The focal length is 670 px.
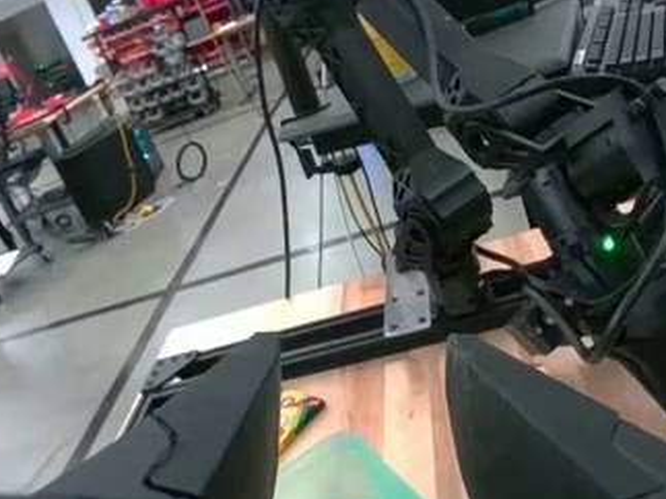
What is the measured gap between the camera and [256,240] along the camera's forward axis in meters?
3.34

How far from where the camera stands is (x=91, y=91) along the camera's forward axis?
4.94 meters

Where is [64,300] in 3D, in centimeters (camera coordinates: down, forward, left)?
(27.4, 356.0, 146.0)

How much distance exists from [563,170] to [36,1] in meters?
5.73

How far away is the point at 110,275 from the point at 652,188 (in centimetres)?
350.3

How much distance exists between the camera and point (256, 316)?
0.86 metres

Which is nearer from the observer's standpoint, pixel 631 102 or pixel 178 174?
pixel 631 102

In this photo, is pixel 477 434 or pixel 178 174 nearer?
pixel 477 434

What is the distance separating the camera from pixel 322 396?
67.2 centimetres

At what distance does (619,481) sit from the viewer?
6.2cm

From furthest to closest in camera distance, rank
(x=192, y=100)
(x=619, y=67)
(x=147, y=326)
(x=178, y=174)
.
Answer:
1. (x=192, y=100)
2. (x=178, y=174)
3. (x=147, y=326)
4. (x=619, y=67)

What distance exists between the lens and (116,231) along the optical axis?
4265mm

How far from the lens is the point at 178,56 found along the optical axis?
17.762 feet

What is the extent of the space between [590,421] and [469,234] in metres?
0.57

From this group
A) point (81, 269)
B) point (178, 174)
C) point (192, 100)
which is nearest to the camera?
point (81, 269)

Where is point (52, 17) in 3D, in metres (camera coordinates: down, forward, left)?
(-1.870, 5.237, 2.263)

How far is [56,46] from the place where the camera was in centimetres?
531.4

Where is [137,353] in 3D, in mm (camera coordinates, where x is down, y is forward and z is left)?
(430, 2727, 812)

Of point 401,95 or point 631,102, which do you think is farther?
point 401,95

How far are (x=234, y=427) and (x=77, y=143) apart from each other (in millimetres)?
4618

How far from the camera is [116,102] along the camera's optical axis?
17.413 ft

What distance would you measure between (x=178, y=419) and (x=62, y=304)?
3734 millimetres

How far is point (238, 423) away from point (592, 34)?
113.4 centimetres
